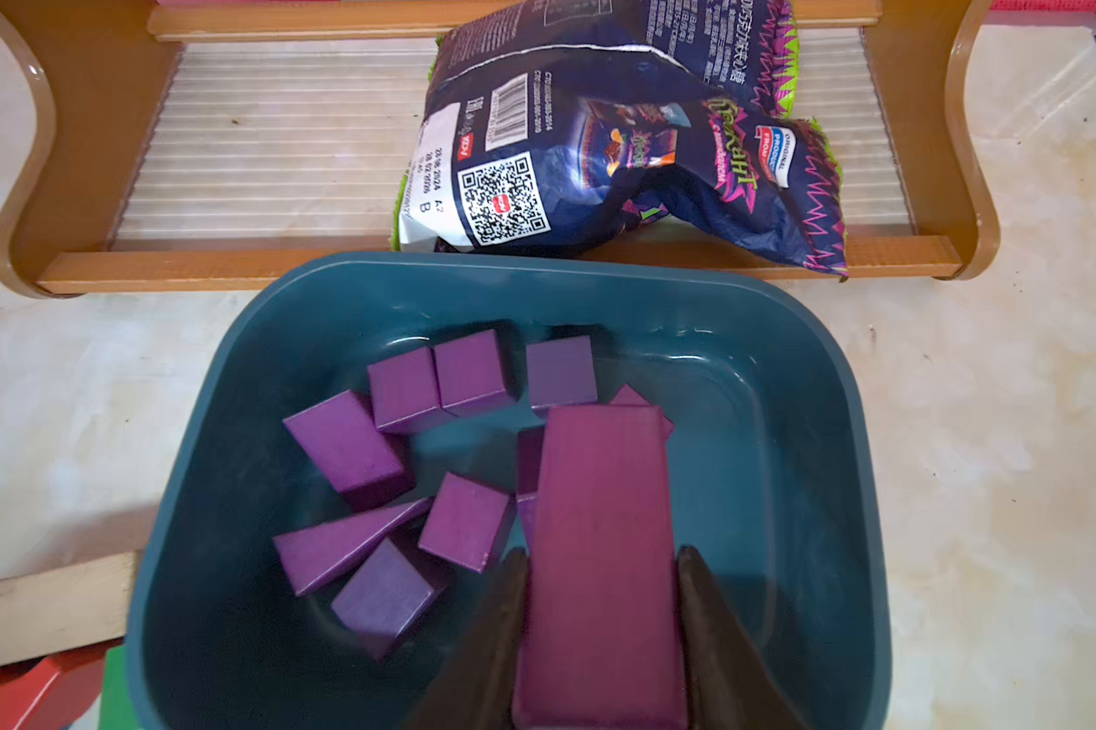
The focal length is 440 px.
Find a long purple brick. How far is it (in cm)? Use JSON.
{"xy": [601, 674], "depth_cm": 7.2}
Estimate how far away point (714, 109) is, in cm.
18.8
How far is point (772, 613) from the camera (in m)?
0.194
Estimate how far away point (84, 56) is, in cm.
24.4
